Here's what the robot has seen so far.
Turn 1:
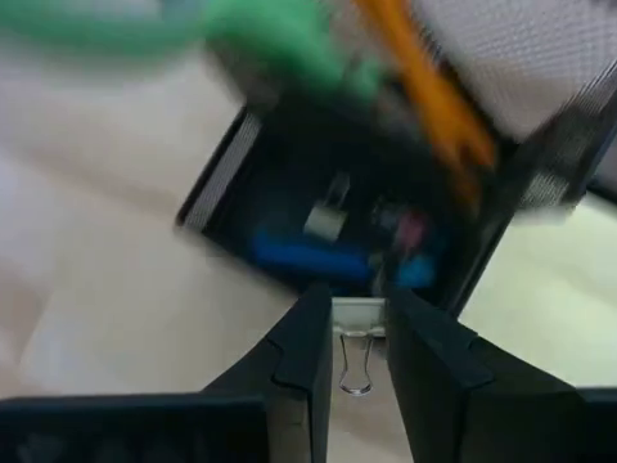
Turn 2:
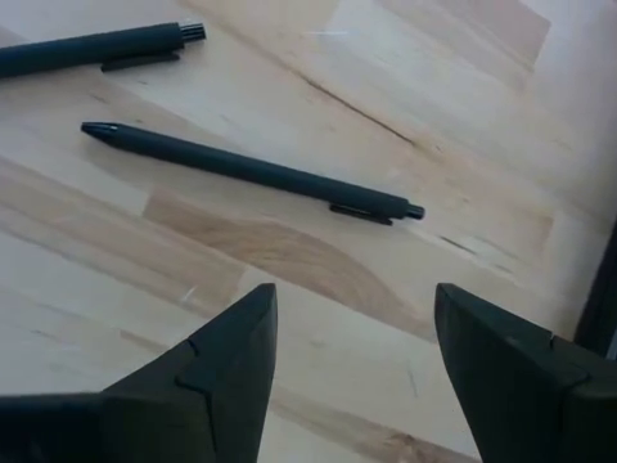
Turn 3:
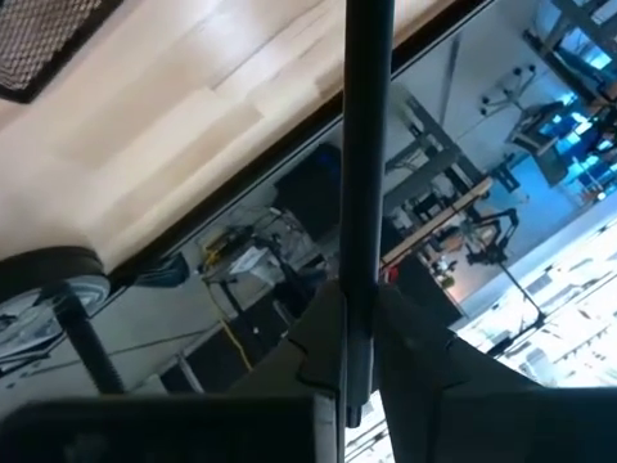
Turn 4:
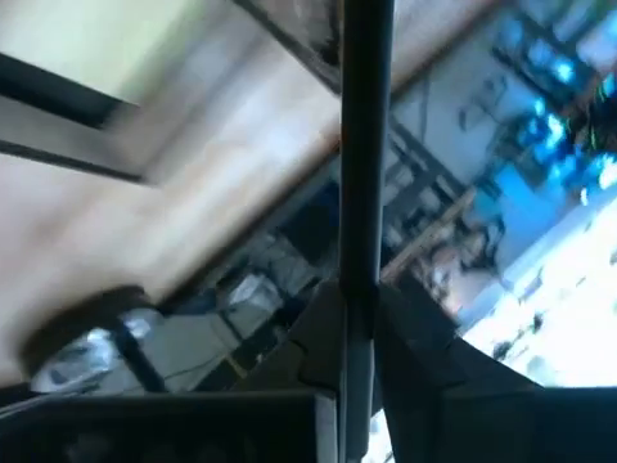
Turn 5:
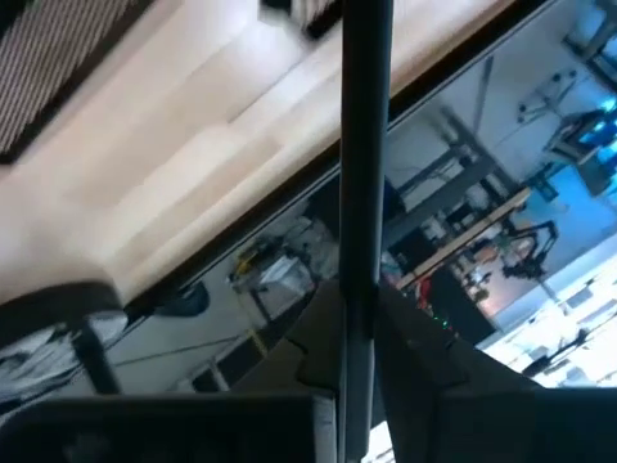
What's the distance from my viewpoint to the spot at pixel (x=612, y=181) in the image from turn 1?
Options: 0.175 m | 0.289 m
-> 0.175 m
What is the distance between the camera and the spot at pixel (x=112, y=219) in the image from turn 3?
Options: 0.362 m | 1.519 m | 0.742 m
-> 0.362 m
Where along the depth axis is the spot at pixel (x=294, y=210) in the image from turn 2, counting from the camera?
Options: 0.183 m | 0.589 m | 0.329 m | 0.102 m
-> 0.183 m
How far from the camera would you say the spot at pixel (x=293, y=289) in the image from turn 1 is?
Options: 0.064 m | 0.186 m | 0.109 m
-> 0.186 m
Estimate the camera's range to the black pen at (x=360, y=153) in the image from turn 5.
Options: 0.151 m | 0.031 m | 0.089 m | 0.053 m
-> 0.089 m
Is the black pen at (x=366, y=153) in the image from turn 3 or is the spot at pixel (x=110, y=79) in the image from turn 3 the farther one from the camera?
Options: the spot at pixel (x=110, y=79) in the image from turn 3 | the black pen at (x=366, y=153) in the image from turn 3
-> the spot at pixel (x=110, y=79) in the image from turn 3
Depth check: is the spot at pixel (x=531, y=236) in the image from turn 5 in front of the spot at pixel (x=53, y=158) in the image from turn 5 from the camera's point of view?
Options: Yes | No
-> No
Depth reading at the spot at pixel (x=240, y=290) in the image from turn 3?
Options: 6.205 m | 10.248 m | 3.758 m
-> 3.758 m
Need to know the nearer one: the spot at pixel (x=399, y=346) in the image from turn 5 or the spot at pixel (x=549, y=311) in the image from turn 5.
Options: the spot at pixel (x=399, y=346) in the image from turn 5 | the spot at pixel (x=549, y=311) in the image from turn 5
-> the spot at pixel (x=399, y=346) in the image from turn 5
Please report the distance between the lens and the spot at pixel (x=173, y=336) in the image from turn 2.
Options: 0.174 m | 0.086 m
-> 0.174 m
